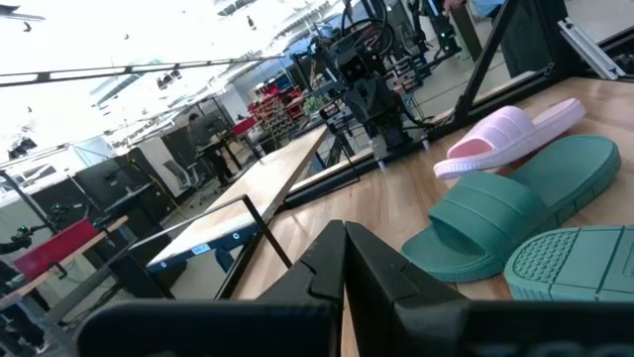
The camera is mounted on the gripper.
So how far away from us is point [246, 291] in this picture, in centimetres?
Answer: approx. 55.8 cm
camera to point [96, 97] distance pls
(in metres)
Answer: approx. 4.161 m
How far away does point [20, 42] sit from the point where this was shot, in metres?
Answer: approx. 2.868 m
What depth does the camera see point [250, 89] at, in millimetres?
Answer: approx. 4575 mm
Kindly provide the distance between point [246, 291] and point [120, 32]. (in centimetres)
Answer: approx. 446.6 cm
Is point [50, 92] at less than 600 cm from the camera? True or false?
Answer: true
